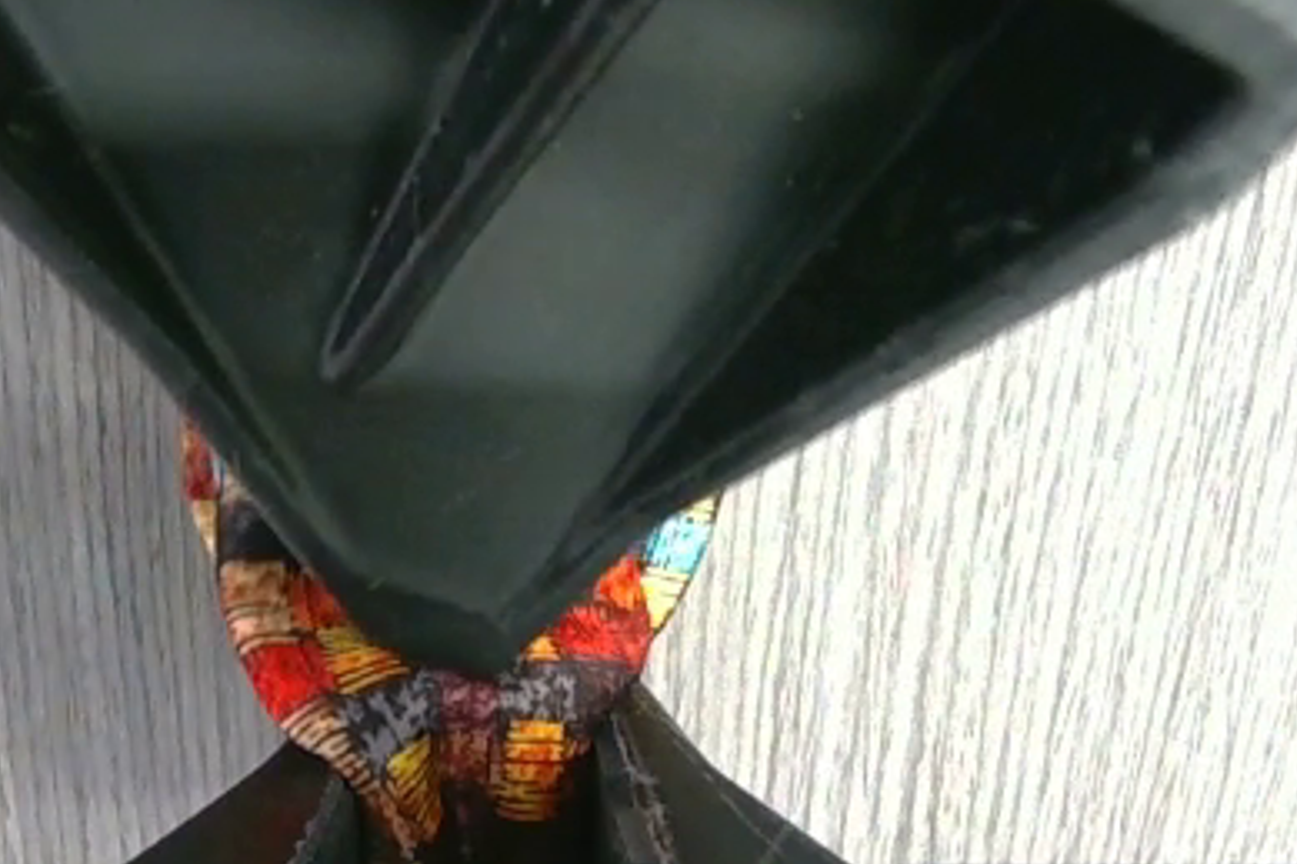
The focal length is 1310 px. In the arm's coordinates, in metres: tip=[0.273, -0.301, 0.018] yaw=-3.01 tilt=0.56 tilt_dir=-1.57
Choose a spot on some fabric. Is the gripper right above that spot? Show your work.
Fabric: at (465, 772)
Where the gripper would land: (493, 681)
Gap right in the picture: about -0.005 m
Gap up in the picture: about 0.008 m (measured parallel to the ground, though from here the point appears below the landing spot)
Picture right, in the arm's axes = (cos(yaw), sin(yaw)) = (cos(-3.01), sin(-3.01)) = (-0.991, -0.131)
Picture up, in the arm's axes = (-sin(yaw), cos(yaw)) = (0.131, -0.991)
Move = gap right * picture right + gap up * picture up = -0.005 * (-0.991, -0.131) + 0.008 * (0.131, -0.991) = (0.006, -0.007) m
Target = tip + move = (0.273, -0.301) + (0.006, -0.007) = (0.279, -0.308) m
Length of the move = sqrt(0.006^2 + (-0.007)^2) = 0.009 m
Lined up (within 0.02 m)? 0.009 < 0.02, so yes
